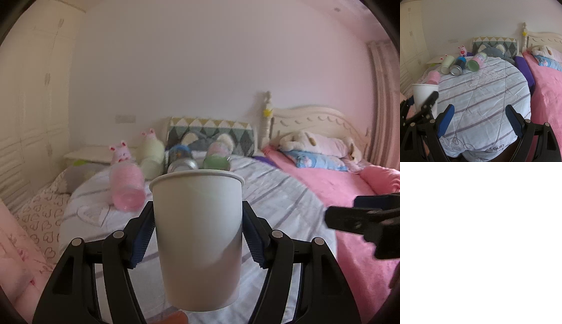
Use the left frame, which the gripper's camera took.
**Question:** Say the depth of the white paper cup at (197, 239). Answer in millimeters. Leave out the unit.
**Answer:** 77

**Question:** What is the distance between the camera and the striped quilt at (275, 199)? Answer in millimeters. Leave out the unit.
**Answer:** 279

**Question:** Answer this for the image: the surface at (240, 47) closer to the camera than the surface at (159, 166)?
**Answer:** no

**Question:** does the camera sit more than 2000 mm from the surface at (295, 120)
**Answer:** no

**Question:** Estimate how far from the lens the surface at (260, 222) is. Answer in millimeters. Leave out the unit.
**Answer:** 84

